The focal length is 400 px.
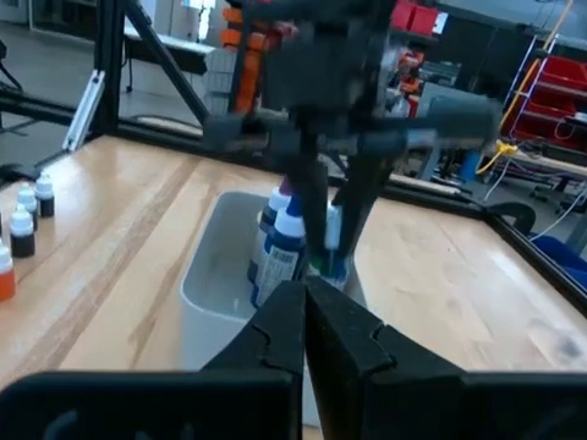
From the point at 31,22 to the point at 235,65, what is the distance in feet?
11.464

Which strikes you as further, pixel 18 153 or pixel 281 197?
pixel 18 153

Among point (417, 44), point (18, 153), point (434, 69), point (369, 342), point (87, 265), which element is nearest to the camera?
point (369, 342)

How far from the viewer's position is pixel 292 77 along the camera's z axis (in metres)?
0.197

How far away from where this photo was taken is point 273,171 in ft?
2.346

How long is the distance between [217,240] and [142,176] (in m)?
0.247

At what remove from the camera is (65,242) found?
37.6 cm

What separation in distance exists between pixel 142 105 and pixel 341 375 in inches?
149.91

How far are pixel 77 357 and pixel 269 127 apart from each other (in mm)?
206

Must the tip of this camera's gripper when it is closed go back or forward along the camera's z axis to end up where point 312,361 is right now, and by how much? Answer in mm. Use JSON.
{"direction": "back", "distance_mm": 19}

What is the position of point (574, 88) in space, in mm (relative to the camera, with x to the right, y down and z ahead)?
(2456, -1156, 3653)

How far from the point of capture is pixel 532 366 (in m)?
0.394

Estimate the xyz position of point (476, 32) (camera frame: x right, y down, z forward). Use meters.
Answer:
(1.673, -1.728, 3.763)

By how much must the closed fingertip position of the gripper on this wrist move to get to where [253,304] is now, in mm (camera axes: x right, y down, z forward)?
(-39, 59, 253)

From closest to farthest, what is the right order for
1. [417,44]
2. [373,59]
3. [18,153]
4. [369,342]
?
[369,342] < [373,59] < [417,44] < [18,153]

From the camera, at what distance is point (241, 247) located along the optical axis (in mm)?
407

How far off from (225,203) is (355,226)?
16.0cm

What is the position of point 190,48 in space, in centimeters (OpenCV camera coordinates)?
(-103.2, -170.8, 386.4)

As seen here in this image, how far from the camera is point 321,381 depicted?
0.085 metres

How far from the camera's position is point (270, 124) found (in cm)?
25.7

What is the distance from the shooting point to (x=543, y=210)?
3.614 m

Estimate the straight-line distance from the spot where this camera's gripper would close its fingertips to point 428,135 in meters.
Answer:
0.147

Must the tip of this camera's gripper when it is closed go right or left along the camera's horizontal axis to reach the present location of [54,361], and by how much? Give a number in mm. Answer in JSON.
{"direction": "left", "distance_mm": 164}

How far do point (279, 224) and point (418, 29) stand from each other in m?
2.088

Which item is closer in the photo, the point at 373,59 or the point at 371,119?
the point at 373,59

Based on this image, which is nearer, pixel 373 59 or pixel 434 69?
pixel 373 59

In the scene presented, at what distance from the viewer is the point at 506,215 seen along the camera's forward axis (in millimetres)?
760
